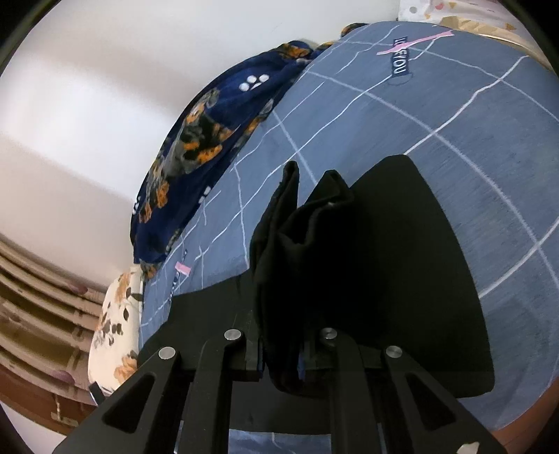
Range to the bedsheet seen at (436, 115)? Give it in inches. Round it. 5 in
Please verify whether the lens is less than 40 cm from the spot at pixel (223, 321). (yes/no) Yes
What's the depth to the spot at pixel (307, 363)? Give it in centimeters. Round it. 7 cm
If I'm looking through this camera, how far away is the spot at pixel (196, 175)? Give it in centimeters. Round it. 45 cm
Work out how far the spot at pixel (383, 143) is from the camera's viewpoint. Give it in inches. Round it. 7 in
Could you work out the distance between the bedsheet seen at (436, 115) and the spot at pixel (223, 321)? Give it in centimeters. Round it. 33 cm
